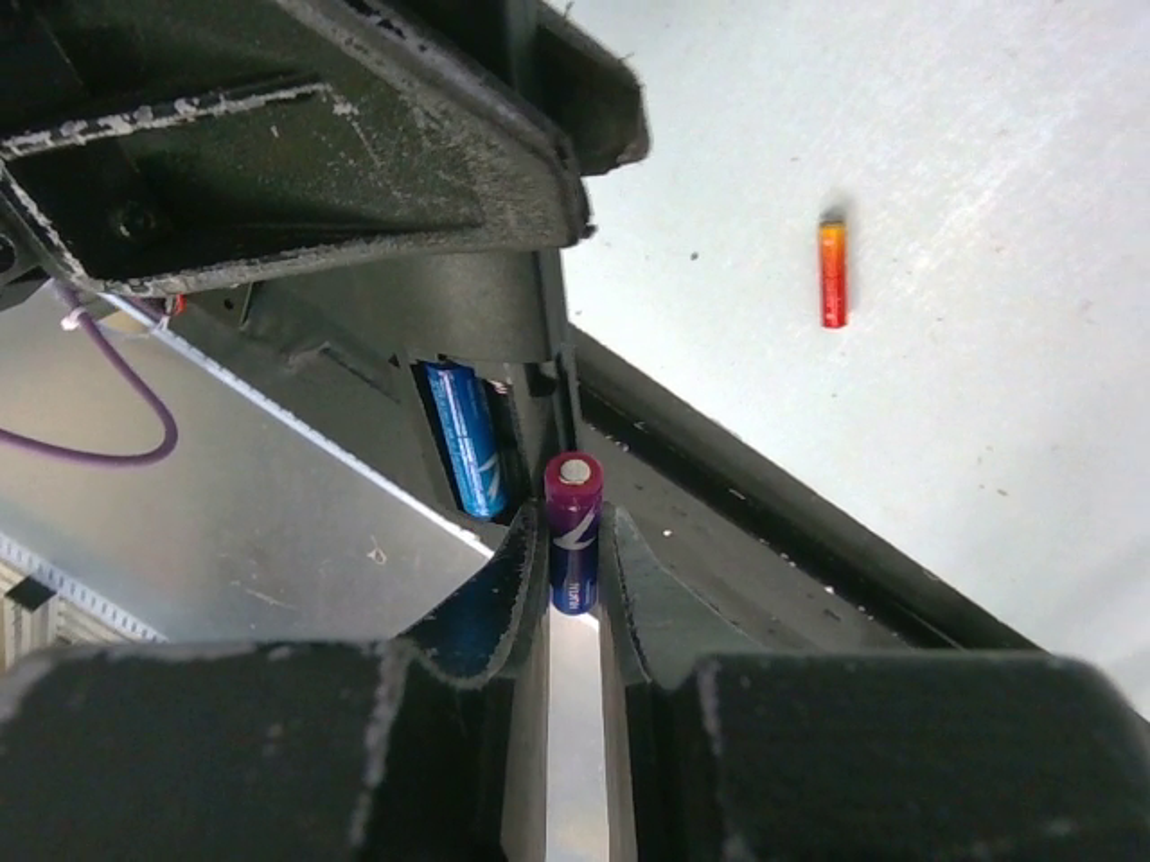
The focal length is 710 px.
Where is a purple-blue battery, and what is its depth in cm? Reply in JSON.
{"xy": [572, 476], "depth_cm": 13.2}
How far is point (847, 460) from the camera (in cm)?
33.5
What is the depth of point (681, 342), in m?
0.328
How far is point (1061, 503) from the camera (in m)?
0.314
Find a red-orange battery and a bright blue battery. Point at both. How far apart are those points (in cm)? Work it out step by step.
Red-orange battery: pixel (832, 232), depth ≈ 27.3 cm
Bright blue battery: pixel (457, 390), depth ≈ 13.6 cm
Gap across the image ≈ 14.1 cm
Depth gap = 27.3 − 13.6 = 13.7 cm
Distance = √(gap across the image² + depth gap²) = √(14.1² + 13.7²) = 19.7 cm
